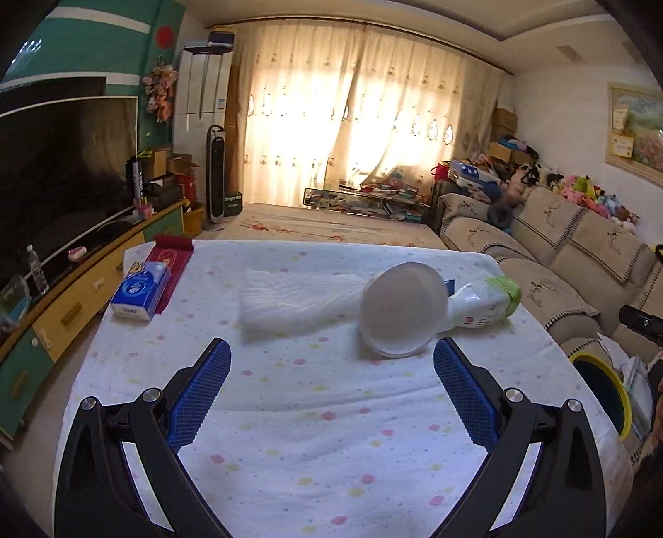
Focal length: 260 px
Between the spotted tablecloth at (315, 439) and the green-and-white bottle at (485, 304), the object deeper in the scene is the green-and-white bottle.
Of the overturned plastic cup at (404, 315) and the folded white paper towel at (290, 302), the lower depth value goes to the overturned plastic cup.
The vector from the spot at pixel (533, 176) to the spotted tablecloth at (315, 439) has a length of 2.6 m.
Measured from the camera, the spot at pixel (521, 138) is 1.9 m away.
The distance between the camera and the blue tissue pack at (141, 295) comes out to 0.2 m.
The spot at pixel (313, 225) lies at roughly 2.0 m from the camera.
Between the spot at pixel (310, 75) and the spot at pixel (533, 176), the more distant from the lens is the spot at pixel (310, 75).
In this image, the depth of the spot at pixel (193, 192) is roughly 1.9 m.
